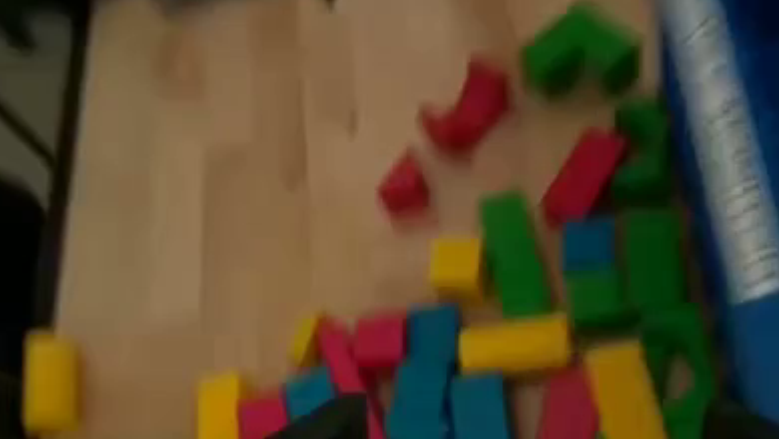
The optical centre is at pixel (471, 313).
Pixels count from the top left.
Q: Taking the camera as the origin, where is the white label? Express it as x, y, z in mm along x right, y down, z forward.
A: (74, -44, 186)
